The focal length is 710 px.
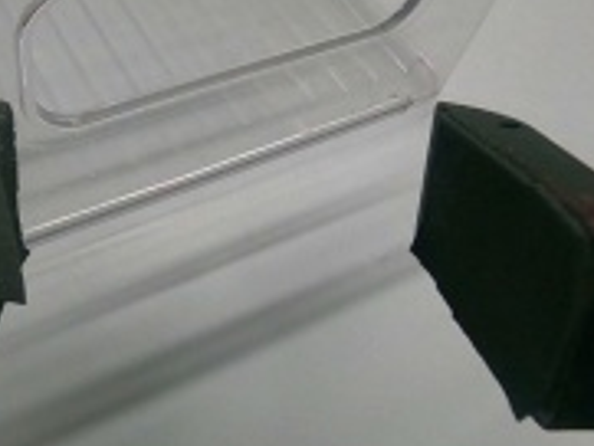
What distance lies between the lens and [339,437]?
0.15 m

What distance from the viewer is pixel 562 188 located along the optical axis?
93mm

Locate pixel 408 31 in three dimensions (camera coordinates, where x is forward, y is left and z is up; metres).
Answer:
(0.168, -0.025, 0.044)

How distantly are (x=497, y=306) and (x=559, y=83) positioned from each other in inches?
5.59

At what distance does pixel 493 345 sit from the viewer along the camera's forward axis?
0.10 metres

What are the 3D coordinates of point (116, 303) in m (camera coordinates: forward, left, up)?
(0.151, 0.039, -0.017)

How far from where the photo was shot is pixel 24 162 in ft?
0.53

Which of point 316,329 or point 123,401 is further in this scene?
point 316,329

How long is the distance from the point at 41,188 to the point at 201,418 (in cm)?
6.4

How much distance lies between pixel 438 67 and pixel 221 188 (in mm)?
73

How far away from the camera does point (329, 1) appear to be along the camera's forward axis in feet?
0.72

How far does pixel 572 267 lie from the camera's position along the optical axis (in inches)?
3.47

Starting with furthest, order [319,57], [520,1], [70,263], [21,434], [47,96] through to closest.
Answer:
[520,1]
[319,57]
[47,96]
[70,263]
[21,434]

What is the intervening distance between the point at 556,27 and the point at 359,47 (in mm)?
71

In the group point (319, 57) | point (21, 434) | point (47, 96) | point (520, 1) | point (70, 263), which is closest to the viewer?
point (21, 434)

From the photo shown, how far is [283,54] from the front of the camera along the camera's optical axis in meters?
0.20

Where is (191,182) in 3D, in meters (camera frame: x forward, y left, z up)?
(0.171, 0.026, 0.010)

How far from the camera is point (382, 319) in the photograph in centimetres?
16.6

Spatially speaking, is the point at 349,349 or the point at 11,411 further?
the point at 349,349

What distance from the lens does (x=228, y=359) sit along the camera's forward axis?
151 millimetres

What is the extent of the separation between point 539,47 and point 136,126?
131 millimetres

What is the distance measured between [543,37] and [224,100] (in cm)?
10.9

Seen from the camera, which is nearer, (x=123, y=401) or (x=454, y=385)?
(x=123, y=401)
